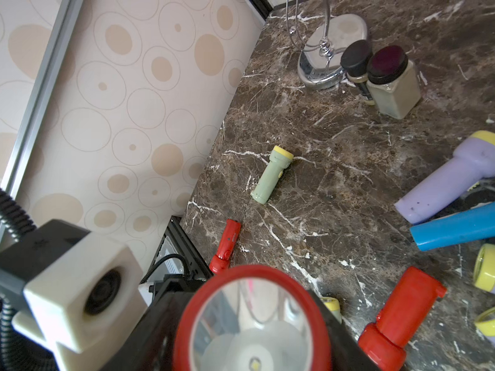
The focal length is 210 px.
Looking down the gripper's axis, how far ahead of the tips is the red flashlight at (220, 262) (cm)?
Answer:
~30.3 cm
left or right for the red flashlight at (220, 262)
Answer:
Left
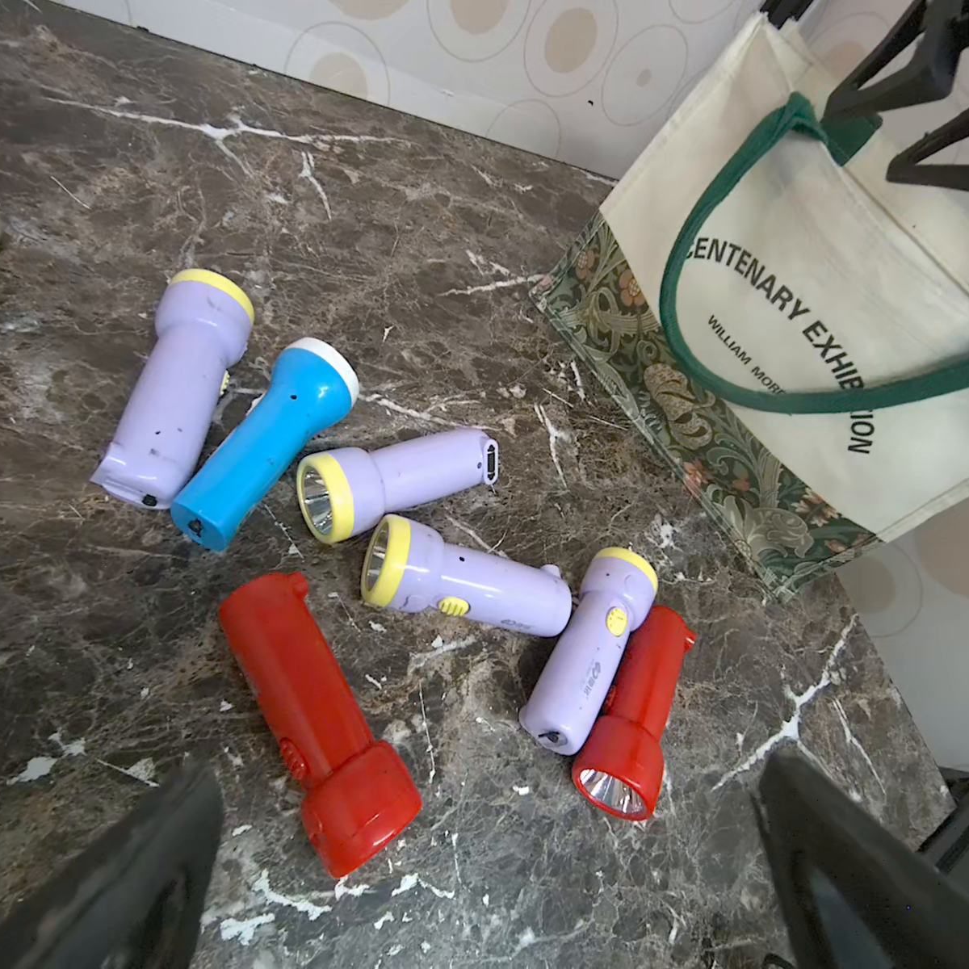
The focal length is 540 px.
Looking down the gripper's axis, how far ahead of the tips is the red flashlight at (362, 802) (cm)?
Answer:
~8.0 cm
left or right for the red flashlight at (362, 802)
Answer:
Left
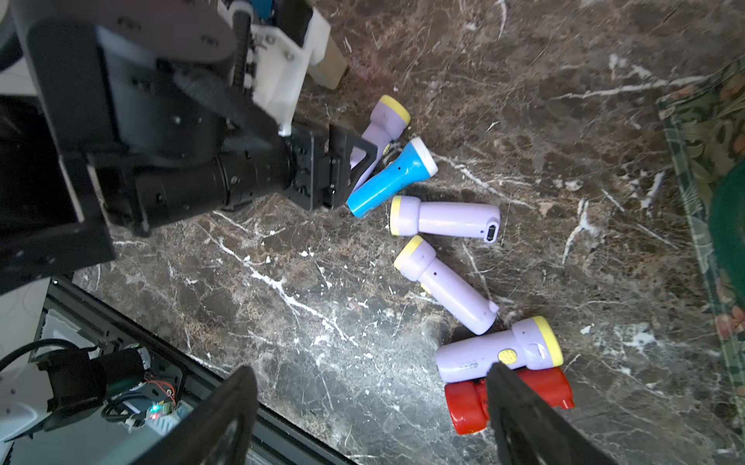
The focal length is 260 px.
Looking down the gripper's axis, how far ahead of the tips is the lilac flashlight at (417, 264) (cm)?
Answer:
~18.3 cm
left or right for the lilac flashlight at (417, 264)
Answer:
Right
